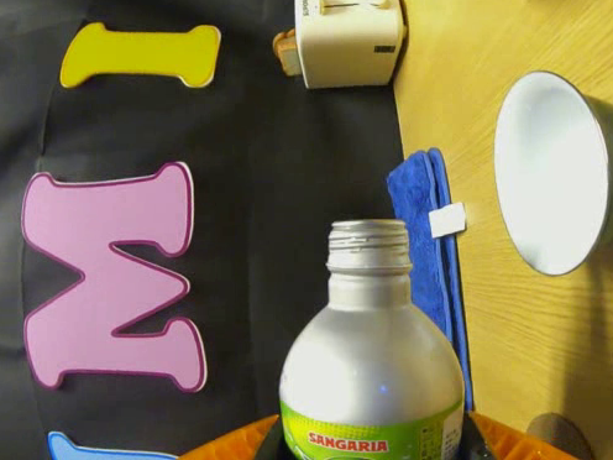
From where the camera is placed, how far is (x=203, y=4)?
1.685 feet

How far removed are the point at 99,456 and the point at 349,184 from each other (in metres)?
0.53

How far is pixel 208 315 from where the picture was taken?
43.8cm

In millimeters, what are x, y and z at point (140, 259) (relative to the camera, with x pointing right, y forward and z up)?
(-199, 442, -37)

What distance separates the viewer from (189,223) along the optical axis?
457 mm

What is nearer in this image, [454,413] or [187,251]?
[454,413]

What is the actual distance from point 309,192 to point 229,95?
0.607ft

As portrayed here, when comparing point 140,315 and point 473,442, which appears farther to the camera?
point 140,315

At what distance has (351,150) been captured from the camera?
1.559ft

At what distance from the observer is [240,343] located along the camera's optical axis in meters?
0.43

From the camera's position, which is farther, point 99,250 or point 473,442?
point 99,250

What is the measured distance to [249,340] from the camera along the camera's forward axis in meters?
0.43

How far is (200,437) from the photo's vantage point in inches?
16.04

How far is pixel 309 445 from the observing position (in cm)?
9.4

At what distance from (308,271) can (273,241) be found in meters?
0.06

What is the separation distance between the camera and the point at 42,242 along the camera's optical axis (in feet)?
1.47

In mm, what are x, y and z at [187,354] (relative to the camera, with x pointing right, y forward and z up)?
(-142, 423, -159)

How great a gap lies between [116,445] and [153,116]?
0.49 m

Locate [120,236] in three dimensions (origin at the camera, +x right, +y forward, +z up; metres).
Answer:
(-0.229, 0.447, -0.008)

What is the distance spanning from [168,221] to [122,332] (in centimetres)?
16.0

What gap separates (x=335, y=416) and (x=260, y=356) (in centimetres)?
36.2
